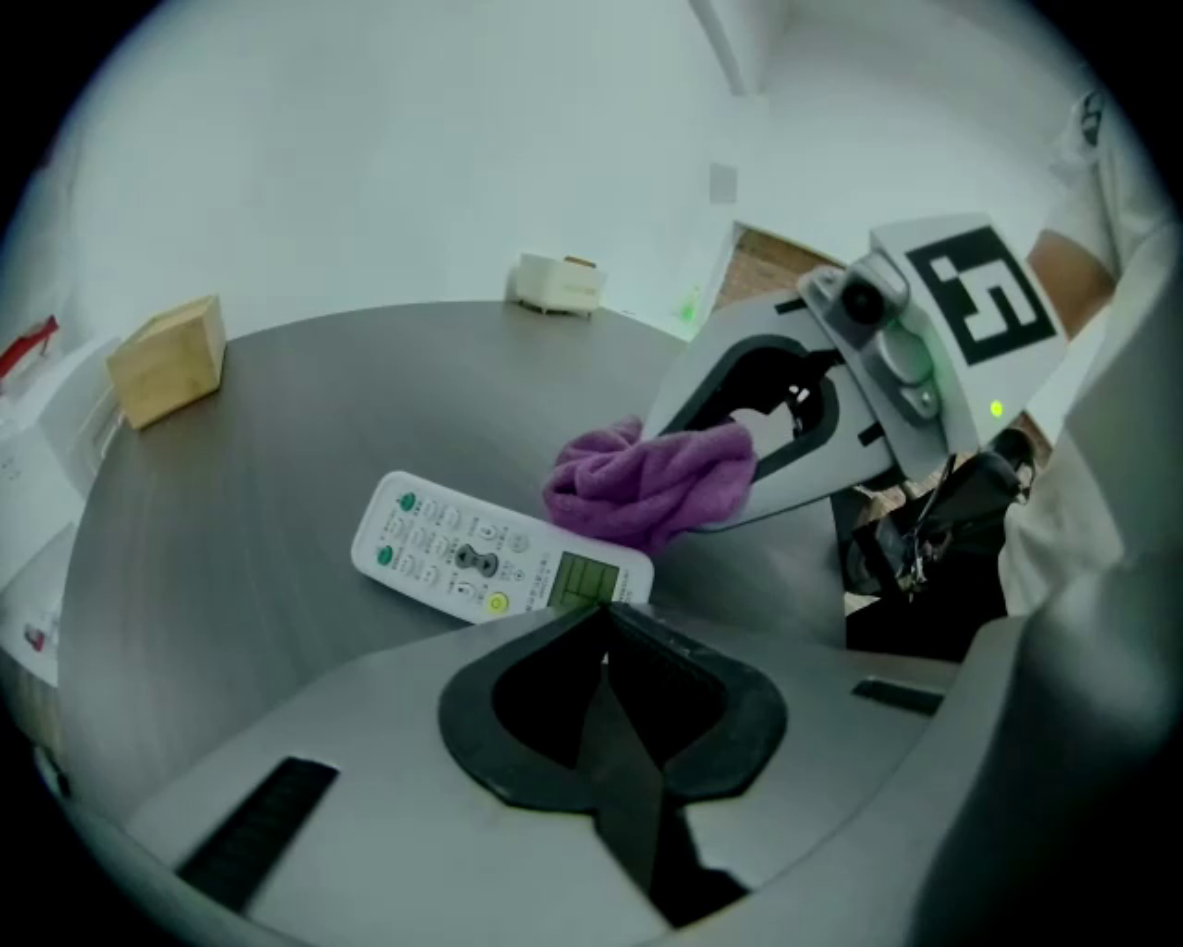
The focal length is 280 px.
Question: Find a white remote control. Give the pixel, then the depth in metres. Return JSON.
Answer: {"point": [487, 550], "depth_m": 0.106}

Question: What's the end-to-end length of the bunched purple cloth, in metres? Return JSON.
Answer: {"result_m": 0.083}

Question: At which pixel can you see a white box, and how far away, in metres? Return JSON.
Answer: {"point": [553, 282], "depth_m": 0.569}

